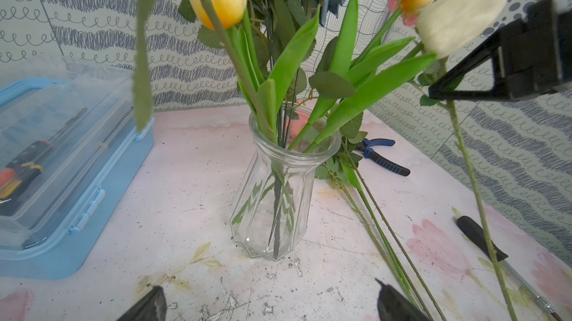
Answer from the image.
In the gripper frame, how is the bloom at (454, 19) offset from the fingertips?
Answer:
11.5 centimetres to the right / 10.9 centimetres up / 10.0 centimetres forward
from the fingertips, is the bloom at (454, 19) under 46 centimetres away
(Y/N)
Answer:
Y
